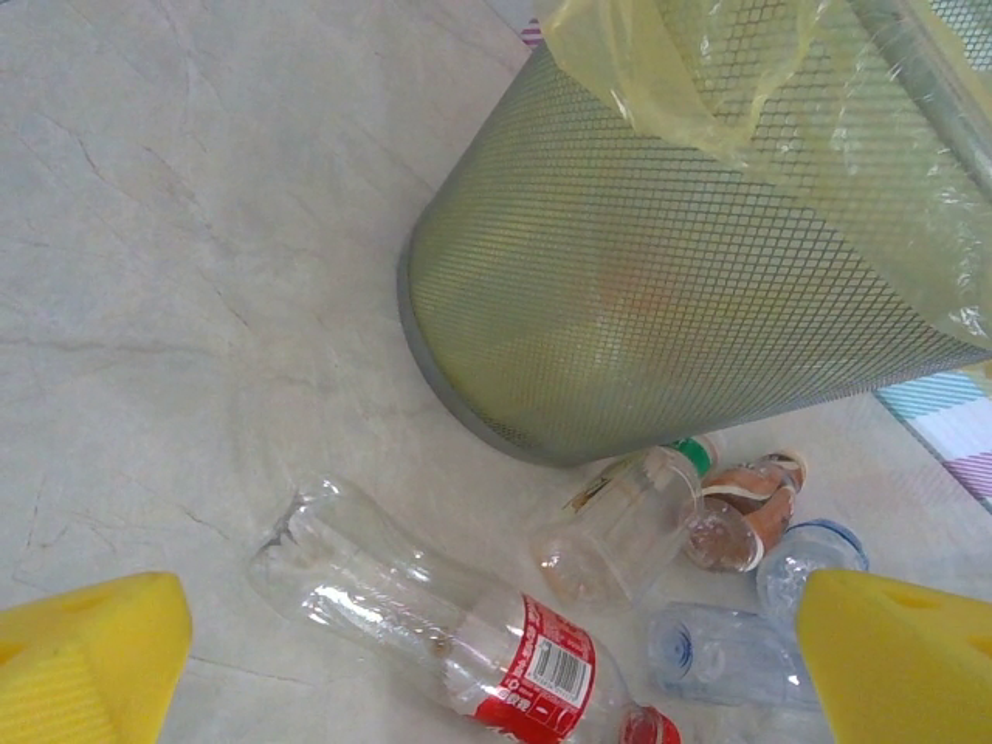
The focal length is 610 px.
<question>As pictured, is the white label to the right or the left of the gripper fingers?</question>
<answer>Right</answer>
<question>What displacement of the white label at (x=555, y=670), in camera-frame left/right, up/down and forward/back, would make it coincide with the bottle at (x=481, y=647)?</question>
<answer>34 millimetres to the left; 9 millimetres up; 4 millimetres forward</answer>
